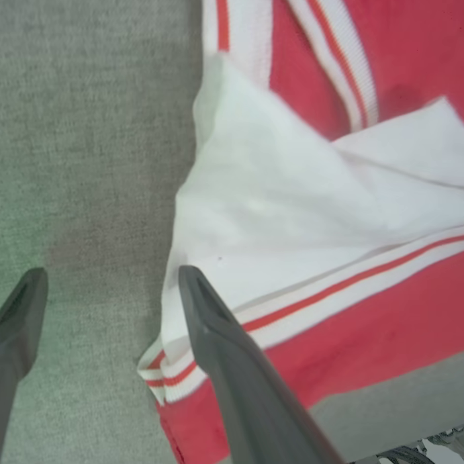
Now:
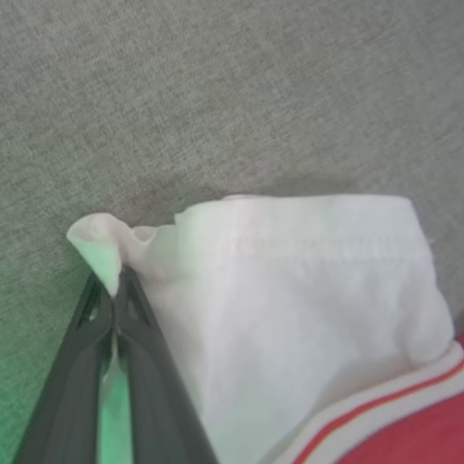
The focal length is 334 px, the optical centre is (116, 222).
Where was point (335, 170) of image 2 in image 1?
out of view
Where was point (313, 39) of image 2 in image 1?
out of view
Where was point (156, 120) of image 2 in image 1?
out of view
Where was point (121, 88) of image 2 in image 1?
out of view
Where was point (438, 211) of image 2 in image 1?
out of view
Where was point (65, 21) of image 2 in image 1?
out of view
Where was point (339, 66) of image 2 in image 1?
out of view
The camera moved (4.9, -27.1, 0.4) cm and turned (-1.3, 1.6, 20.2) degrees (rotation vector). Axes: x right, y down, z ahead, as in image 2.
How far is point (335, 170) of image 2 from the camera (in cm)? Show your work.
In image 1: out of view, so can't triangulate
Estimated depth: about 12.0 cm
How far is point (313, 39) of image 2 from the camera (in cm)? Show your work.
In image 1: out of view, so can't triangulate
Estimated depth: about 11.8 cm
